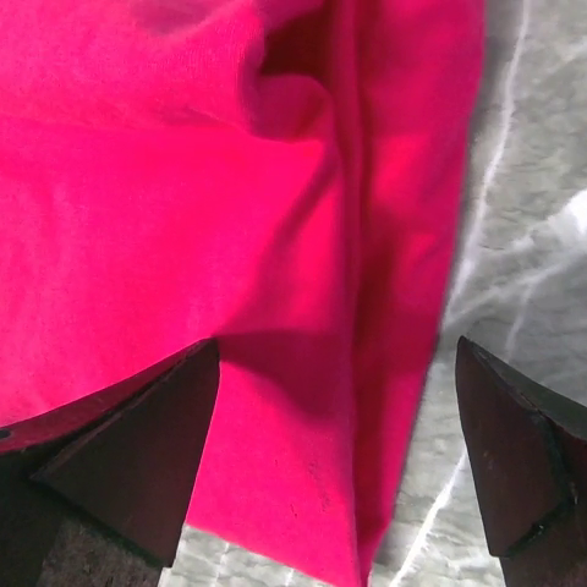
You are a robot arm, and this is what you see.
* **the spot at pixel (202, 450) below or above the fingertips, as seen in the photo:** below
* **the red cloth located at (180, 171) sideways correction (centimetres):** left 4.6
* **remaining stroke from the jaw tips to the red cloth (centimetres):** 3.7
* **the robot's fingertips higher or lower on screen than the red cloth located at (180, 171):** lower
